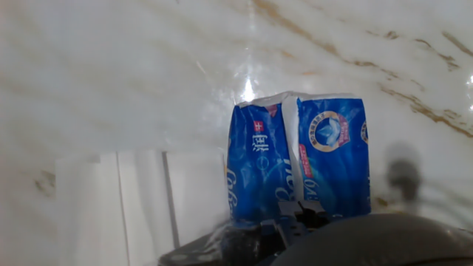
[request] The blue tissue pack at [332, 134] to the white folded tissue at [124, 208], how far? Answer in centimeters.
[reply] Roughly 18.3 centimeters.
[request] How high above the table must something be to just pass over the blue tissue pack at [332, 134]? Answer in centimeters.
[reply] Its top is 4.6 centimeters up.
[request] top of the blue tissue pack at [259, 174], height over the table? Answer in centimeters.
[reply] Its top is 4.0 centimeters up.
